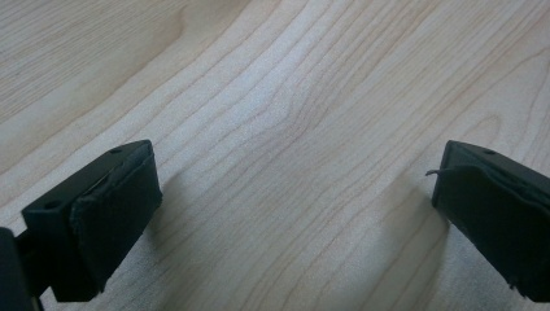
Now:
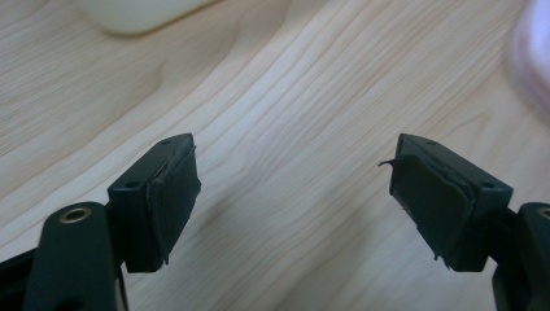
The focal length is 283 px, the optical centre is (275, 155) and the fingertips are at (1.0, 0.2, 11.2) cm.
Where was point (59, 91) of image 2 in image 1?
[70, 42]
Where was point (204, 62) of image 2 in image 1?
[229, 5]
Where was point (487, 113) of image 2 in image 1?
out of view
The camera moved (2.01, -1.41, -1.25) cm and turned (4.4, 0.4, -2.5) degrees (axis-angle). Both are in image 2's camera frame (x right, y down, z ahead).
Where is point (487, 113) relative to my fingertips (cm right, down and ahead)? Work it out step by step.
Same point in image 1: out of view, so can't triangulate
Depth ≈ 13.9 cm
Right of the camera = (x - centre x) · depth / focal length = (487 - 275) · 13.9 / 283 = 10.4 cm
Down from the camera = (y - centre y) · depth / focal length = (113 - 155) · 13.9 / 283 = -2.1 cm
Offset = (right, down, depth) - fingertips = (10.4, -2.1, 13.9) - (1.0, 0.2, 11.2) = (9.4, -2.3, 2.7) cm
Between the fingers? no
